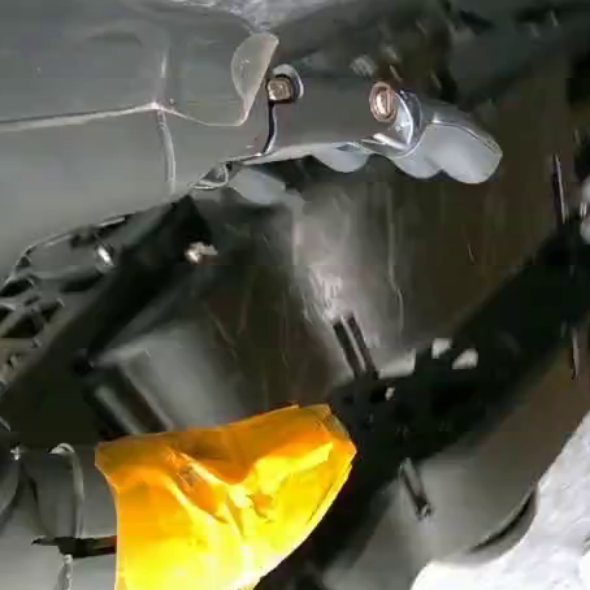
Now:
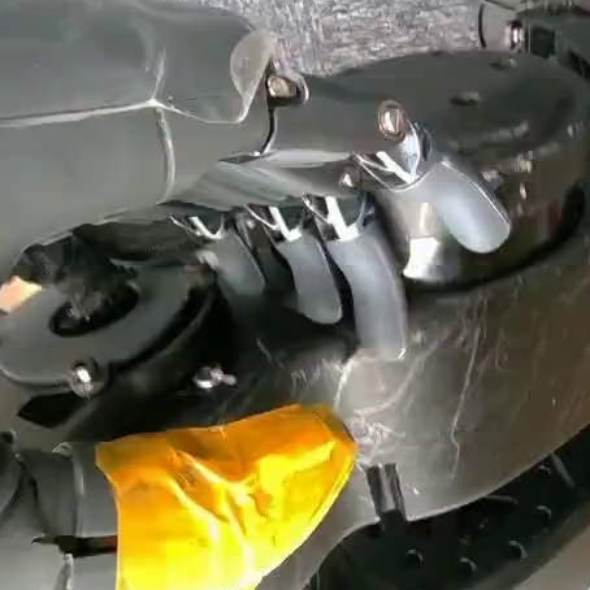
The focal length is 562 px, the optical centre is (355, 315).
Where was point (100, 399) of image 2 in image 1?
[118, 268]
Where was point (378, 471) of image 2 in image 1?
[343, 325]
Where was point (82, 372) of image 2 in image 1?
[103, 252]
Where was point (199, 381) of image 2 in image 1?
[189, 254]
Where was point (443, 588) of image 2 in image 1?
[428, 453]
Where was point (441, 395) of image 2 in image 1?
[373, 245]
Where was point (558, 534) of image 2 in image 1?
[516, 392]
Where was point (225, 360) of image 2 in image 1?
[205, 238]
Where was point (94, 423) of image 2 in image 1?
[116, 283]
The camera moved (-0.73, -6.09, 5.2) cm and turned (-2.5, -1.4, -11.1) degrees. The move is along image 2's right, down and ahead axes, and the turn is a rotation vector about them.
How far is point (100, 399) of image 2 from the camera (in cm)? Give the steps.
Same point in image 1: (118, 268)
Lens distortion: small
With the camera's turn undone = (118, 268) rotated by (2.5, 1.4, 11.1) degrees = (148, 201)
Disparity in y = 201 - 399 = -198 px
Pixels from centre = 201 - 315 = -114 px
Depth = (focal length * move down - pixels from centre * move ahead) / disparity = (562 * (-6.09) - (-114) * 5.2) / (-198) = (-3422.58 - (-592.8)) / (-198) = -2829.78 / (-198) = 14.3 cm
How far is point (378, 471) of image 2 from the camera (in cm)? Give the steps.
Same point in image 1: (343, 325)
Lens distortion: small
With the camera's turn undone = (343, 325) rotated by (2.5, 1.4, 11.1) degrees = (357, 299)
Disparity in y = 299 - 471 = -172 px
Pixels from centre = 299 - 315 = -16 px
Depth = (focal length * move down - pixels from centre * move ahead) / disparity = (562 * (-6.09) - (-16) * 5.2) / (-172) = (-3422.58 - (-83.2)) / (-172) = -3339.38 / (-172) = 19.4 cm
